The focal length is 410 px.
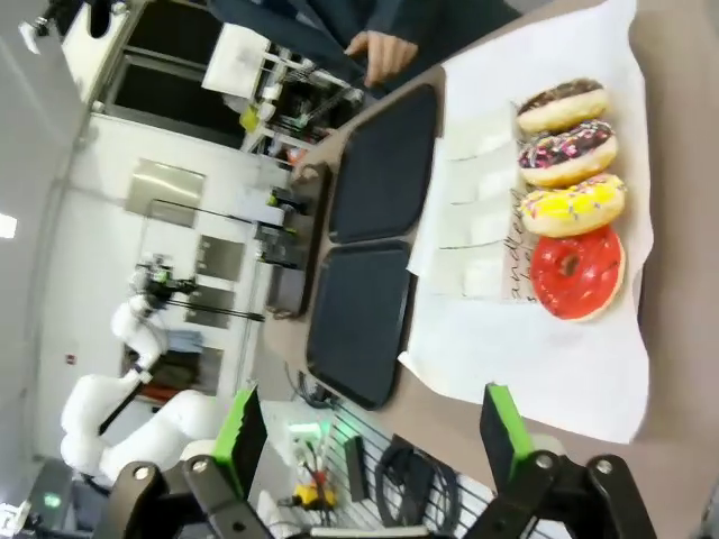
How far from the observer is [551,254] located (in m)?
0.330

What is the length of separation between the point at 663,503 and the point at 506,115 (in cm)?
42.9

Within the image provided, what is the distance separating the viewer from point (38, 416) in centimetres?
314.8

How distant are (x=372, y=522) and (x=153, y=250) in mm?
3643

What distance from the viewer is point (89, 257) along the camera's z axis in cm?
341.2

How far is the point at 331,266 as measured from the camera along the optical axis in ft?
2.739

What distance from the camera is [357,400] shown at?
0.625 meters

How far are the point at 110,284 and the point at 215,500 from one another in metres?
4.209

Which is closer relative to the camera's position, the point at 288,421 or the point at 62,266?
the point at 288,421

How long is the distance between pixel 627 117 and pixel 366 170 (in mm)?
549

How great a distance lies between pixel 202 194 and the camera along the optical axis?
3.851 meters

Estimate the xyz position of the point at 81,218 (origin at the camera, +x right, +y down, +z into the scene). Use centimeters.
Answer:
(-278.4, -59.1, 336.6)

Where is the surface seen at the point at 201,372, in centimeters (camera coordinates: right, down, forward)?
(-157.3, 93.9, 375.4)

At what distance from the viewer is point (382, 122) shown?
2.486 feet

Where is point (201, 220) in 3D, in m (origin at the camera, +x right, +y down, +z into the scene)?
(-1.585, -0.569, 3.832)

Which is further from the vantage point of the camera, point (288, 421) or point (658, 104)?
point (288, 421)

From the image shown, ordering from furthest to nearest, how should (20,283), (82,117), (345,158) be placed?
(82,117)
(20,283)
(345,158)

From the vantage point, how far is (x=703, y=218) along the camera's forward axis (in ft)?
0.776

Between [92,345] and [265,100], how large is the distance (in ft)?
9.580

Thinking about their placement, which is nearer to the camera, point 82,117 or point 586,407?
point 586,407

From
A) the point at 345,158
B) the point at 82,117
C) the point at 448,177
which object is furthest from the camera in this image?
the point at 82,117

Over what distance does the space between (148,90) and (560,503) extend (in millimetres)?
4677

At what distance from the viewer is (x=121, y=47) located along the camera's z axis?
3.395 m
